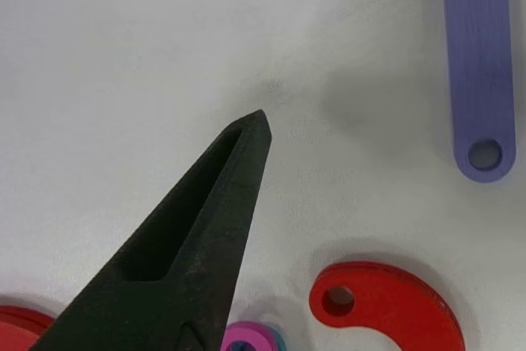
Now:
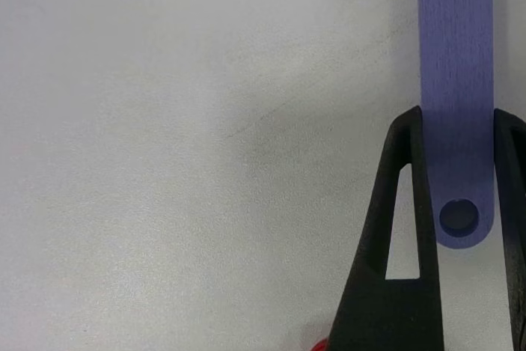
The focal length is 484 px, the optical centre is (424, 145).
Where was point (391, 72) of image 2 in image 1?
[392, 23]
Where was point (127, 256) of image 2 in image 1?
[154, 188]
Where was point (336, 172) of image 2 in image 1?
[343, 112]
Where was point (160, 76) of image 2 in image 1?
[187, 26]
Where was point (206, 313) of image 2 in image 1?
hidden
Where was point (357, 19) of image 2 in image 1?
out of view
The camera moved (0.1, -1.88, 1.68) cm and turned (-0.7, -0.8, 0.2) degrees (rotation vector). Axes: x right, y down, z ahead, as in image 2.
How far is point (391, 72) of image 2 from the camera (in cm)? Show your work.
Same point in image 1: (392, 23)
Lens distortion: small
Corrected for the turn = (392, 23) rotated by (0.7, 0.8, -0.2) degrees = (398, 17)
Shift in y = 17 − 72 = -55 px
Pixels from centre = 17 − 145 = -128 px
Depth = (focal length × move down − pixels from centre × move ahead) / shift = (484 × (-1.88) − (-128) × 1.68) / (-55) = (-909.92 − (-215.04)) / (-55) = -694.88 / (-55) = 12.6 cm
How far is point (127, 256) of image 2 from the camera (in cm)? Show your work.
Same point in image 1: (154, 188)
Lens distortion: small
Corrected for the turn = (154, 188) rotated by (0.7, 0.8, -0.2) degrees = (163, 183)
Shift in y = 183 − 256 = -73 px
Pixels from centre = 183 − 145 = 38 px
Depth = (focal length × move down − pixels from centre × move ahead) / shift = (484 × (-1.88) − 38 × 1.68) / (-73) = (-909.92 − 63.84) / (-73) = -973.76 / (-73) = 13.3 cm
